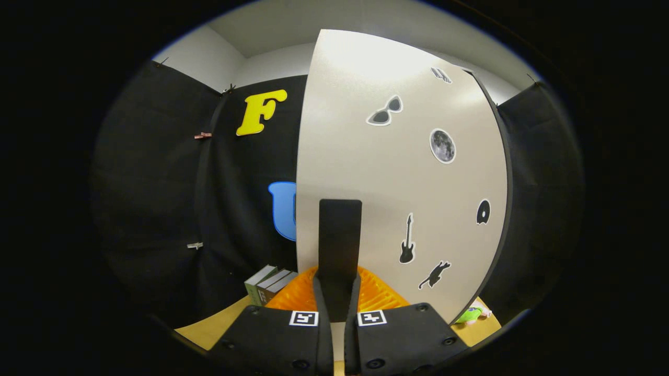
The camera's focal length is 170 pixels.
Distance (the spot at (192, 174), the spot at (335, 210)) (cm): 89
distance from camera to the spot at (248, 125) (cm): 70
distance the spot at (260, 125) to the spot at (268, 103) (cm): 15
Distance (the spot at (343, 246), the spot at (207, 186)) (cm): 87
